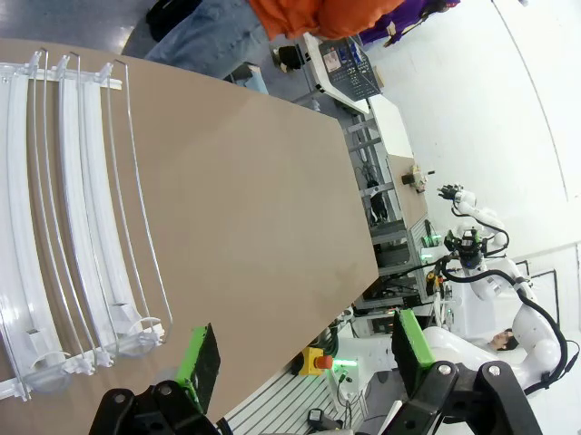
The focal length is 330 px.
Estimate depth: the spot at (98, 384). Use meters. 0.31 metres.
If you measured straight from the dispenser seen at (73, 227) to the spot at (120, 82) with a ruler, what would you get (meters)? 0.24 metres.
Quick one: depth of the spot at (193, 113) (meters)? 0.55 metres.
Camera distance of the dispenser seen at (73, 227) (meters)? 0.33 metres.
